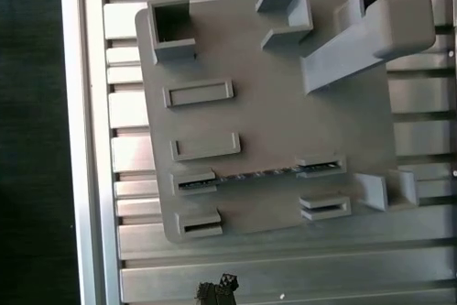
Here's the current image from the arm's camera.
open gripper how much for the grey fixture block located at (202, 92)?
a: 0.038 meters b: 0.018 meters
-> b
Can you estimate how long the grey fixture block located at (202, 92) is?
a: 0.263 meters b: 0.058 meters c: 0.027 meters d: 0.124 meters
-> b
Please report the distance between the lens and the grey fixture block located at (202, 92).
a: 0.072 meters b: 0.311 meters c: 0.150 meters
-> b
